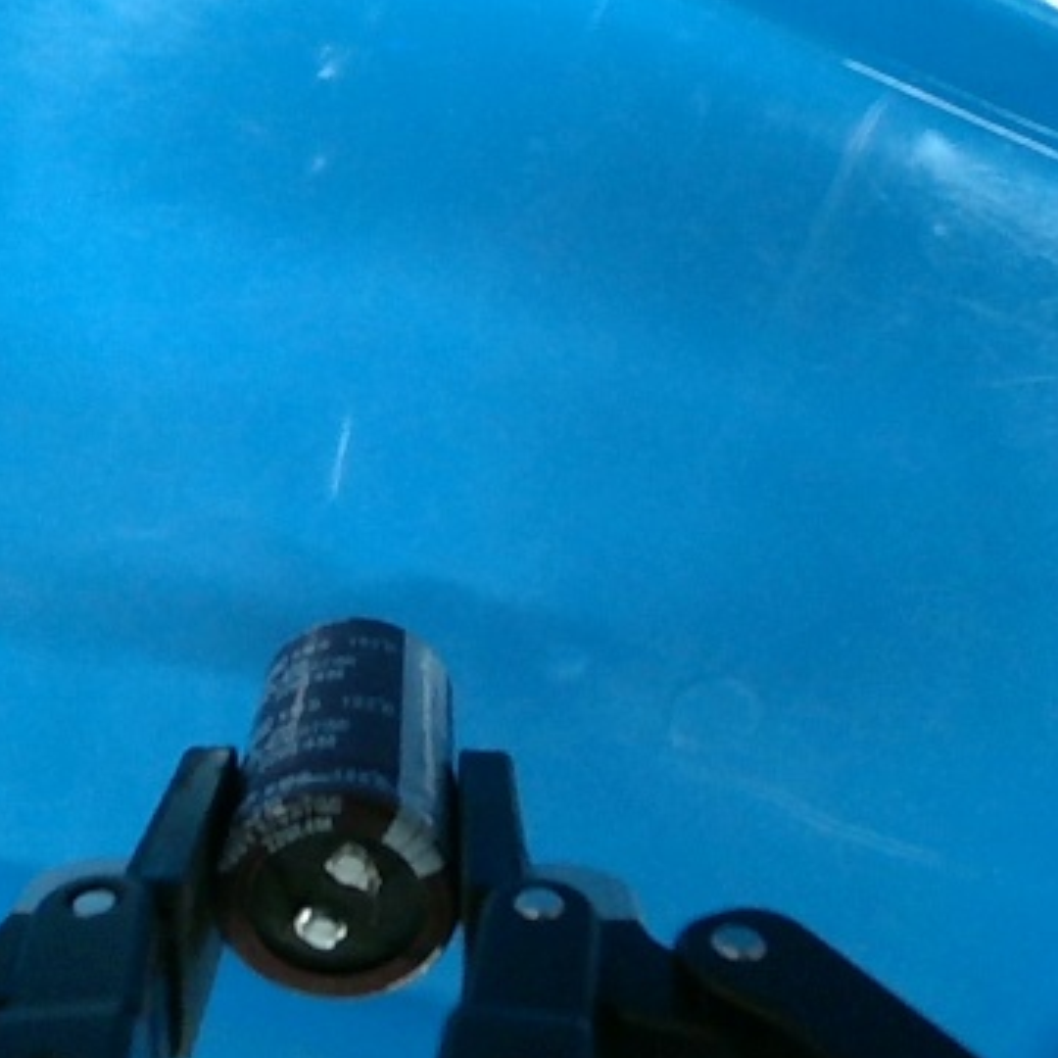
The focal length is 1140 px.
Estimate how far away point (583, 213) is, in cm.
17.2
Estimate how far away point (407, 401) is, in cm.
18.4
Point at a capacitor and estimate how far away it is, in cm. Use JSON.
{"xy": [333, 803], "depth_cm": 13.3}
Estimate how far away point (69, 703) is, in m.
0.21
